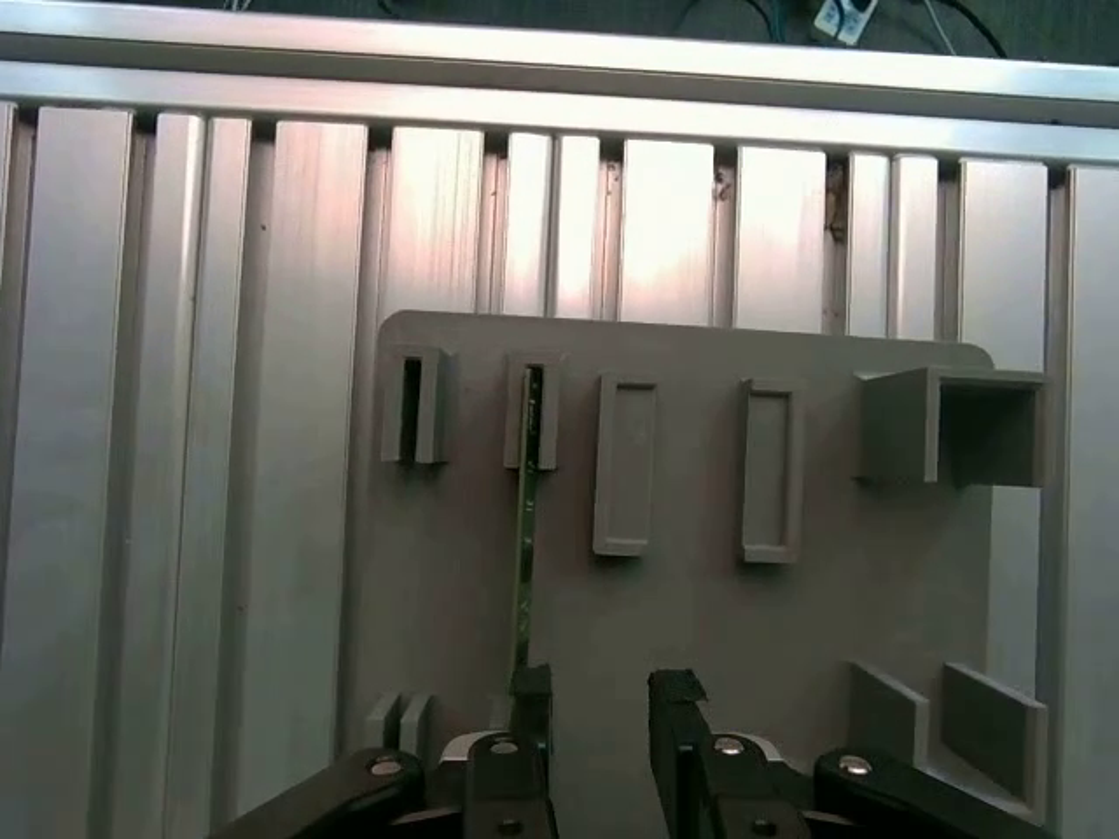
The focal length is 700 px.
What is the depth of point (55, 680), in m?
0.23
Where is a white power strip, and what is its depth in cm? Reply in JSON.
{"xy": [829, 27], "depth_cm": 108.8}
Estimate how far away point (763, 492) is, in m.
0.22
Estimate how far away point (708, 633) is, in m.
0.23
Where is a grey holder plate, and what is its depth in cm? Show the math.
Pixel: (724, 533)
Edge pixels: (353, 566), (987, 600)
Span in the image = √((987 - 353)² + (600 - 566)²) = 635 px
True span ≈ 21.2 cm
Distance from the camera = focal length × true span / span in the image = 700 × 21.2 / 635 = 23.4 cm
